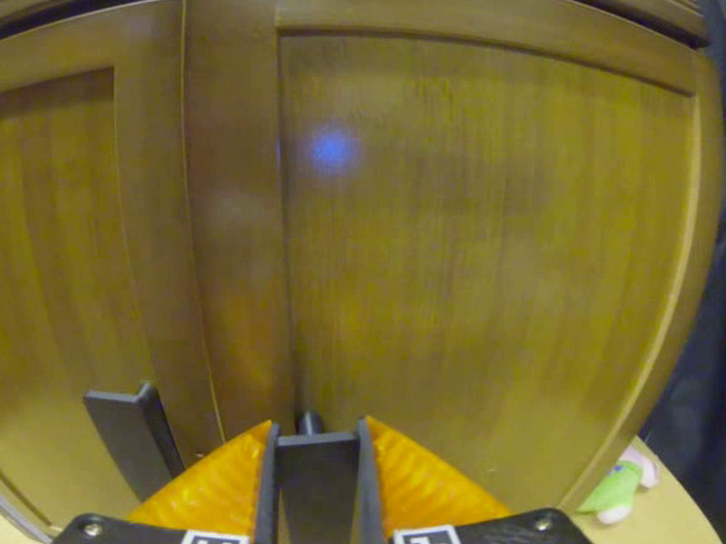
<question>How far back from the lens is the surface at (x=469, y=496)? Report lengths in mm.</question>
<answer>92</answer>
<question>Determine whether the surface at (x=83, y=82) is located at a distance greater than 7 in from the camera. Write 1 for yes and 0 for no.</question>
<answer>0</answer>
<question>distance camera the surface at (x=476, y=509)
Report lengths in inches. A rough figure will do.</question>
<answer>3</answer>
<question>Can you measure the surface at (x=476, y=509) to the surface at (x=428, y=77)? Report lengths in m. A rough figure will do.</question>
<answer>0.15</answer>
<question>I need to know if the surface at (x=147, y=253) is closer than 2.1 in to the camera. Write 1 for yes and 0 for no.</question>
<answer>0</answer>
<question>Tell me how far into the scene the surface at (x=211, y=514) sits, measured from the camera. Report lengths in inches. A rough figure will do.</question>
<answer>3</answer>
